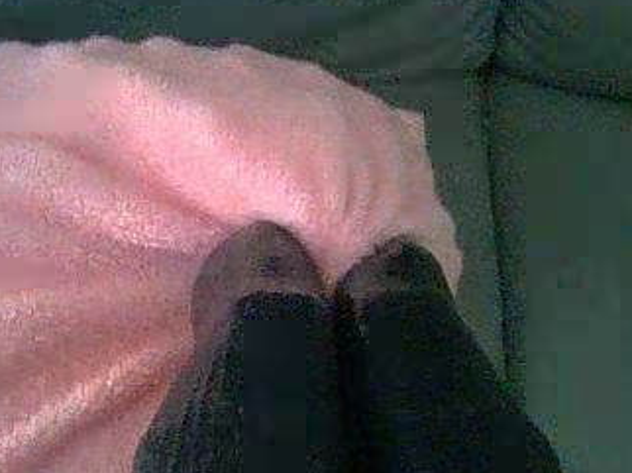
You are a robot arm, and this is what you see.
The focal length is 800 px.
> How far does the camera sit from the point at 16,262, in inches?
Approximately 4.1 inches.
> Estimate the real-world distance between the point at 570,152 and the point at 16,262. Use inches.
Approximately 14.4 inches.
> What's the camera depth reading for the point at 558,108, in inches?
Approximately 17.2 inches.
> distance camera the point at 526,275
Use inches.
Approximately 15.2 inches.
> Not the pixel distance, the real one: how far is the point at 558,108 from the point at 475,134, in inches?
Approximately 1.9 inches.
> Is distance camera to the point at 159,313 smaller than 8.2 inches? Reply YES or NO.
YES.
